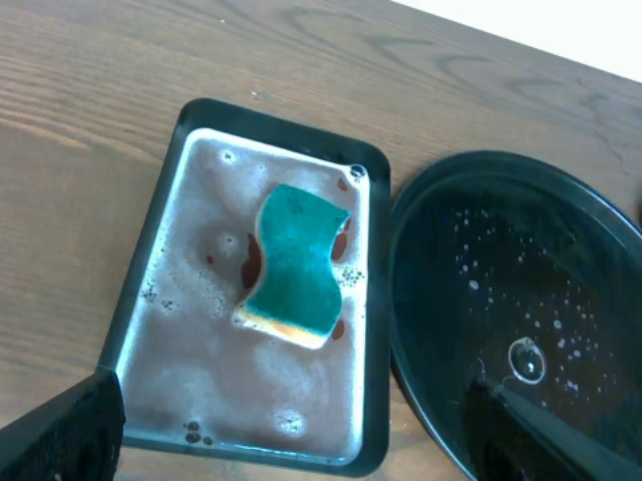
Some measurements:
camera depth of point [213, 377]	29cm
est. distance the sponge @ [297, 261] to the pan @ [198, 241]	8cm
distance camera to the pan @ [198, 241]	34cm
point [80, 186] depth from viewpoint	34cm
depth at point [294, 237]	34cm
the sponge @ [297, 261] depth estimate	33cm
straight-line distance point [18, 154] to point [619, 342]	58cm
